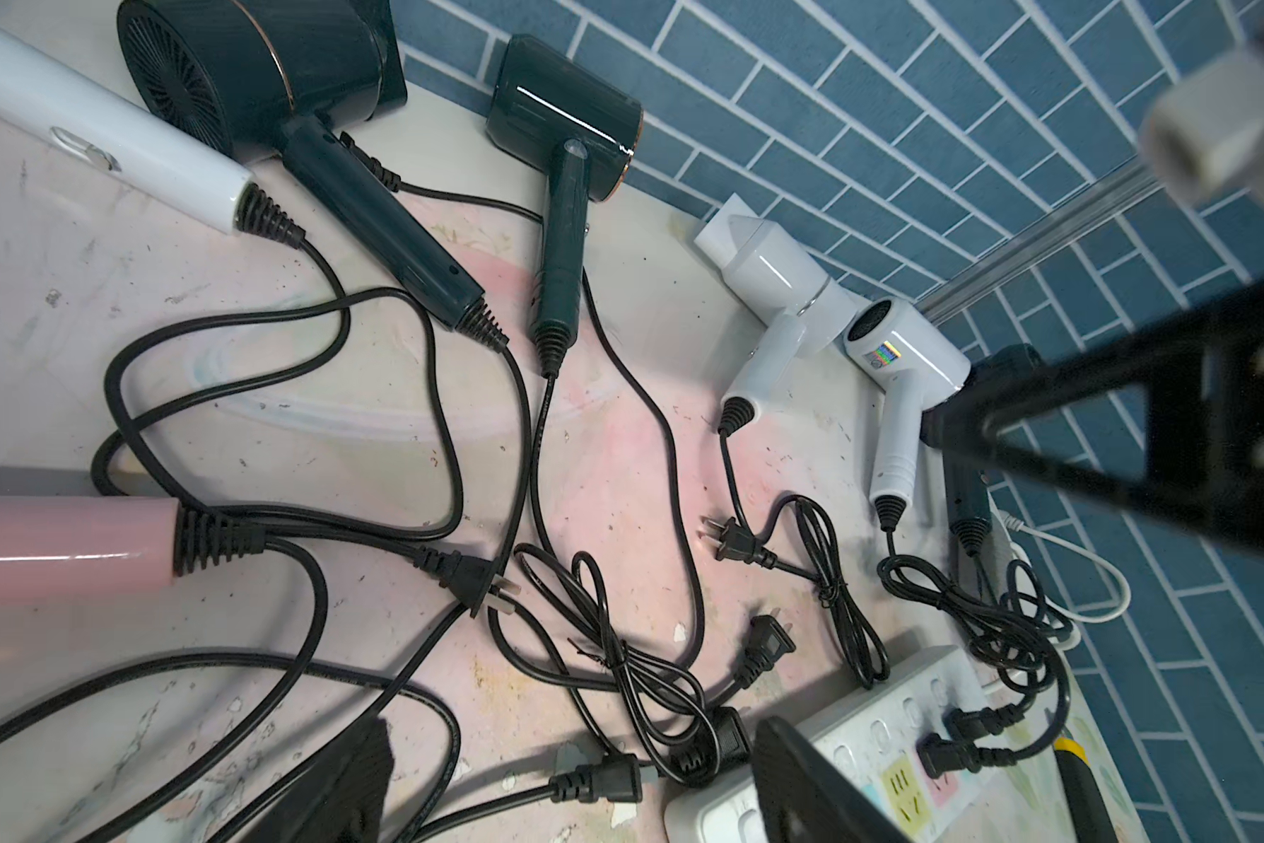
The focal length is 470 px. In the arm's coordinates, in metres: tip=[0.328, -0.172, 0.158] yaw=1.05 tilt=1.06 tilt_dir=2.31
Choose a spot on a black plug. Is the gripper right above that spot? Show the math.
Black plug: pixel (610, 779)
Going straight down, the gripper lands at: (412, 727)
Gap right in the image: about 0.086 m
Gap up in the image: about -0.020 m
Image right, in the arm's axes = (cos(yaw), sin(yaw)) = (cos(1.05), sin(1.05)) = (0.498, 0.867)
Image up, in the arm's axes = (-sin(yaw), cos(yaw)) = (-0.867, 0.498)
Move = gap right * image right + gap up * image up = 0.086 * (0.498, 0.867) + (-0.020) * (-0.867, 0.498) = (0.060, 0.065) m
New position = tip + move = (0.328, -0.172) + (0.060, 0.065) = (0.388, -0.107) m
Length of the move = sqrt(0.060^2 + 0.065^2) = 0.088 m
Lined up (within 0.02 m)? 0.088 >= 0.02, so no
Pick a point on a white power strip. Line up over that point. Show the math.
White power strip: pixel (869, 729)
Going straight down, the gripper lands at: (412, 727)
Gap right in the image: about 0.266 m
Gap up in the image: about -0.001 m
Image right, in the arm's axes = (cos(yaw), sin(yaw)) = (cos(1.05), sin(1.05)) = (0.498, 0.867)
Image up, in the arm's axes = (-sin(yaw), cos(yaw)) = (-0.867, 0.498)
Move = gap right * image right + gap up * image up = 0.266 * (0.498, 0.867) + (-0.001) * (-0.867, 0.498) = (0.133, 0.230) m
New position = tip + move = (0.328, -0.172) + (0.133, 0.230) = (0.461, 0.058) m
Length of the move = sqrt(0.133^2 + 0.230^2) = 0.266 m
Lined up before moving (within 0.02 m)? 0.266 >= 0.02, so no
